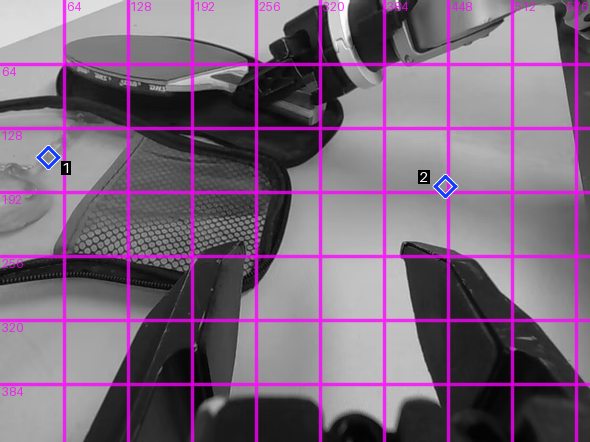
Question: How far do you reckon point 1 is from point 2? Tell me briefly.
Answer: Somewhere around 0.294 m.

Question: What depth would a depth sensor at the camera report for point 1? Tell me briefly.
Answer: Around 0.271 m.

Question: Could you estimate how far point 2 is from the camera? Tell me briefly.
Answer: Approximately 0.258 m.

